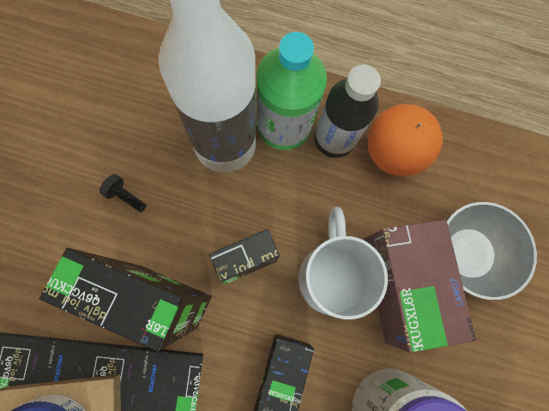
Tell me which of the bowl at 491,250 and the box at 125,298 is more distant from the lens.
Ranking the bowl at 491,250 and the box at 125,298 by depth, the farther comes out as the bowl.
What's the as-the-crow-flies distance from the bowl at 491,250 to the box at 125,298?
Measured point to point, the bowl at 491,250 and the box at 125,298 are 415 mm apart.
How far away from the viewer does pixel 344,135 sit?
Seen from the camera, pixel 344,135 lies at a depth of 437 mm.
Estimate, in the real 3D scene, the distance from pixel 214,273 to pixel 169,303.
The vector from pixel 214,273 to pixel 169,303 has a length of 194 mm.
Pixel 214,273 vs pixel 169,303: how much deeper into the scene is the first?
Pixel 214,273 is farther from the camera than pixel 169,303 by 193 mm.
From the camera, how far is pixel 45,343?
The range from the camera to pixel 45,343 is 429 mm.
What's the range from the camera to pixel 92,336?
Relative to the camera, pixel 92,336 sits at a depth of 451 mm.
